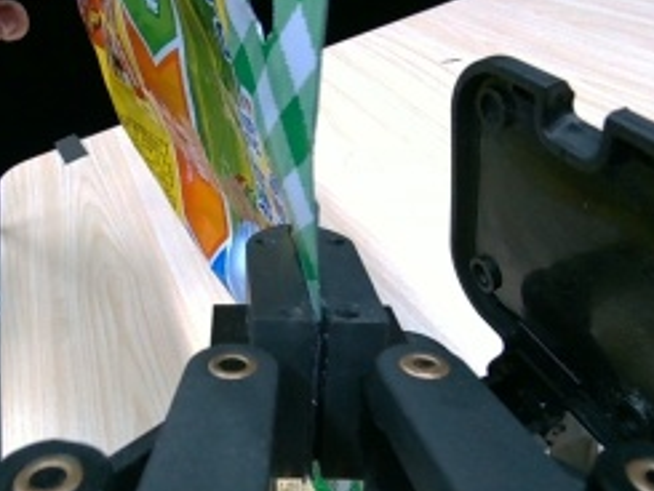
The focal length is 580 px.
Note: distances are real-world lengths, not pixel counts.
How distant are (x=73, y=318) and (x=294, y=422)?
0.275 m

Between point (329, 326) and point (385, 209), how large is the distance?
276 mm

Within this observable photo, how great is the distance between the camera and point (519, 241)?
0.464ft

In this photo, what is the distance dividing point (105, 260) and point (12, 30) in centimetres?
14.6

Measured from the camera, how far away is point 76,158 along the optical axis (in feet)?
1.512

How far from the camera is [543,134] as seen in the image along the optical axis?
11.4 cm

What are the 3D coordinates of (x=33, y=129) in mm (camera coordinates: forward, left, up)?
(1084, 584, 232)

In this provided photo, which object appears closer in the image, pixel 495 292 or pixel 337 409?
pixel 337 409

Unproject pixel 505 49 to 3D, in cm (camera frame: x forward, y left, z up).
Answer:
(48.2, -14.0, 15.6)

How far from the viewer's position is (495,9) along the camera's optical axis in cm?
54.6

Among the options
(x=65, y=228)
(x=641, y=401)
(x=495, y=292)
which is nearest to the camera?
(x=641, y=401)

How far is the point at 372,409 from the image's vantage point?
76 millimetres

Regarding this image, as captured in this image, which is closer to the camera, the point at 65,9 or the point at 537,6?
the point at 537,6

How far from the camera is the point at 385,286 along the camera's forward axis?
0.305 metres

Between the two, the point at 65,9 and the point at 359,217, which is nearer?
the point at 359,217

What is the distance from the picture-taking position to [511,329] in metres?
0.157

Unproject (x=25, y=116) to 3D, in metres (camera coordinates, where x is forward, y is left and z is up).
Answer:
(1.066, 0.592, 0.255)

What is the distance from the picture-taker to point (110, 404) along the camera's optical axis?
0.884 ft

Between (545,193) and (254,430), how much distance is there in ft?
0.288

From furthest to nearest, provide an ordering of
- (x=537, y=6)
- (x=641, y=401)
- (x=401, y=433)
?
(x=537, y=6)
(x=641, y=401)
(x=401, y=433)

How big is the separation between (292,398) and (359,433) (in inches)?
0.40

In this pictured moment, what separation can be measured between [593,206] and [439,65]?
1.296ft

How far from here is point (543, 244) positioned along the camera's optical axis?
13.3 centimetres
